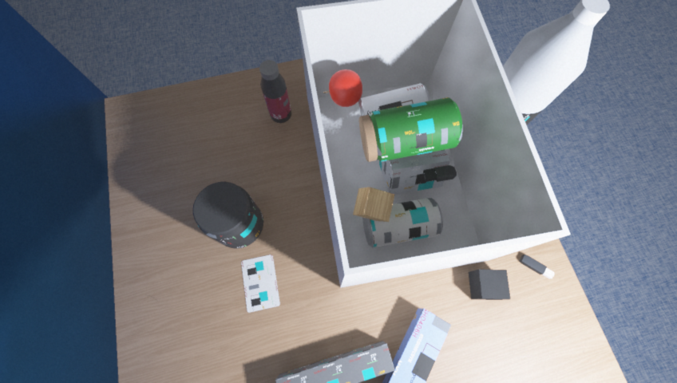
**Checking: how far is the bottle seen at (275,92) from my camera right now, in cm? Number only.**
58.4

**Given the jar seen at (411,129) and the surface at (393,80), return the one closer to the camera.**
jar seen at (411,129)

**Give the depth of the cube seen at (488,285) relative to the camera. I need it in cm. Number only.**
53.8

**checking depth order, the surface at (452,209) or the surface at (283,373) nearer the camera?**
surface at (283,373)

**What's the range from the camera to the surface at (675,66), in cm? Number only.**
157.6

